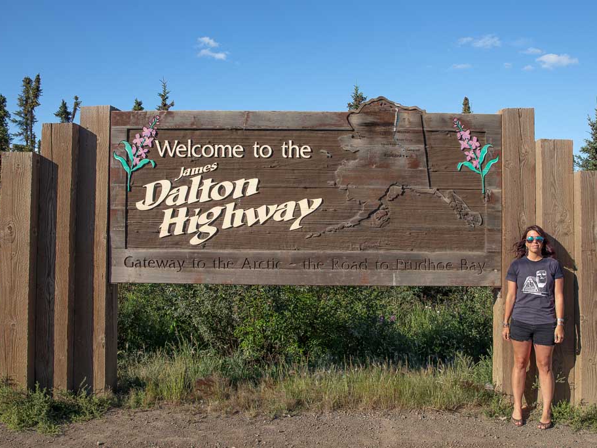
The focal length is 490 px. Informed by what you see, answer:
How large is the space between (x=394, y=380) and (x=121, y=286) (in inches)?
210

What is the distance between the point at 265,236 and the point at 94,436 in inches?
86.6

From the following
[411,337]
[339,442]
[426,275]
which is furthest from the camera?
[411,337]

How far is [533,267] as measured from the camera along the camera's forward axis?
423 cm

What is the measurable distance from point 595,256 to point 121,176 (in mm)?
4511

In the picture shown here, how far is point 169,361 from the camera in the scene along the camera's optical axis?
541 cm

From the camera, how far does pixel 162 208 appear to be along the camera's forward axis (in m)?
4.74

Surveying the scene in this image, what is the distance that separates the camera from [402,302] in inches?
333

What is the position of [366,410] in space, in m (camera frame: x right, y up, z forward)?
(0.62, -1.69, 4.41)

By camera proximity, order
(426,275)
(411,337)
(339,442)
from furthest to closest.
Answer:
1. (411,337)
2. (426,275)
3. (339,442)

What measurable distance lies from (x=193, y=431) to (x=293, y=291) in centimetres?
265

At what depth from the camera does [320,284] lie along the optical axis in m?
4.63

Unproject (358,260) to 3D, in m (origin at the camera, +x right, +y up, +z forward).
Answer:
(0.57, -0.34, 4.64)

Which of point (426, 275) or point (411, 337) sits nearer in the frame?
point (426, 275)

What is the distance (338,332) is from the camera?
6.24 m

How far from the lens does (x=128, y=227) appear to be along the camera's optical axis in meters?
4.73

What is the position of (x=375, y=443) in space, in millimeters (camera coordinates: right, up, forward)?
(600, -1712, 3804)

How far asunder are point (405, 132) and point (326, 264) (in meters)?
1.49

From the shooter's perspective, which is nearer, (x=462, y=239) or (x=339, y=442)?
(x=339, y=442)

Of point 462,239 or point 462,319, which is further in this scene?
point 462,319

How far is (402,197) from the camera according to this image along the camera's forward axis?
4.68 m

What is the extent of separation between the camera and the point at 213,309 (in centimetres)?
635

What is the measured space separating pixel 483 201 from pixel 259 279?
2258 mm
